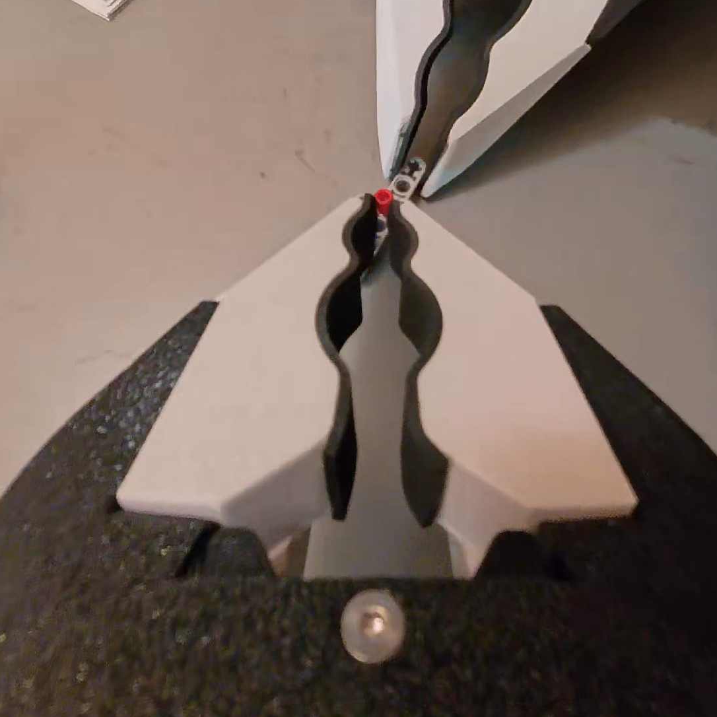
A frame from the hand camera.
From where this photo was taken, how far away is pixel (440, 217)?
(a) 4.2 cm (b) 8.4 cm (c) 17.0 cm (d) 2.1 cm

c

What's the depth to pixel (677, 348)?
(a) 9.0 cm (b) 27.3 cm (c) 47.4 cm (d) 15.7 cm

d

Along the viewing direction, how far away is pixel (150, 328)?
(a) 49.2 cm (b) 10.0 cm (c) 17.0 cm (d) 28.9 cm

c

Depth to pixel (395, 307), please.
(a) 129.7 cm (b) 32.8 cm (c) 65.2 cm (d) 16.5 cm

d

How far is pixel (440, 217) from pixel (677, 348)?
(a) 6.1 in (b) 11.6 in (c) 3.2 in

c

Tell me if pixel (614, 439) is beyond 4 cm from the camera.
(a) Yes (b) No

a

